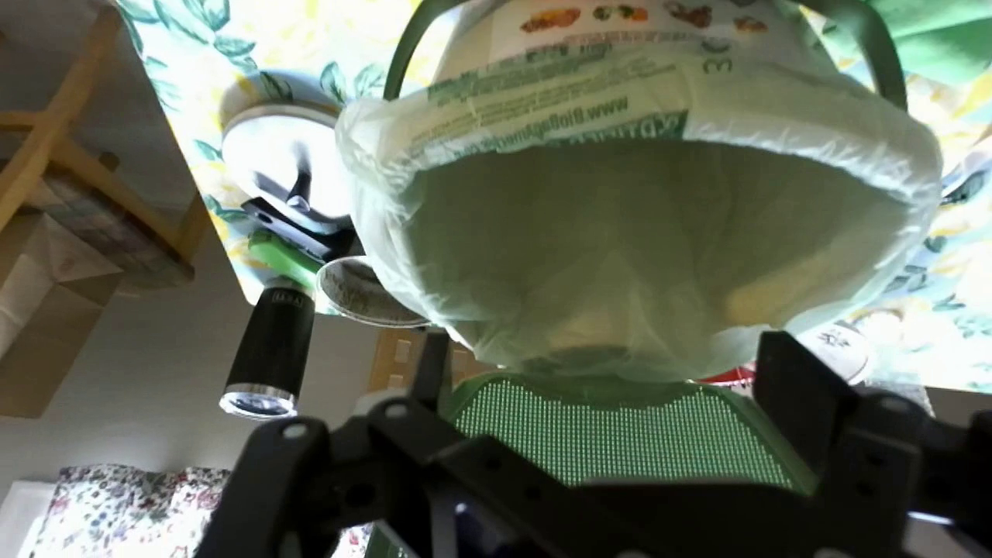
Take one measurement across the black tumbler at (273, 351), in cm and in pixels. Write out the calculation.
True size ~ 8.1 cm
Endpoints: (241, 340), (306, 363)
Apparent size = sqrt((306 - 241)**2 + (363 - 340)**2) = 69 px
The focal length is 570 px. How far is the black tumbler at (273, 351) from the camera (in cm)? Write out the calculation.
Depth = focal length * true size / apparent size = 570 * 8.1 / 69 = 66.9 cm
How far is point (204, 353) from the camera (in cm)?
152.2
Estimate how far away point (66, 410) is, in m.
1.475
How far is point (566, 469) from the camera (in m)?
0.350
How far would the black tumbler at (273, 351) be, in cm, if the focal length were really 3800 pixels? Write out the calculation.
Depth = focal length * true size / apparent size = 3800 * 8.1 / 69 = 446.1 cm
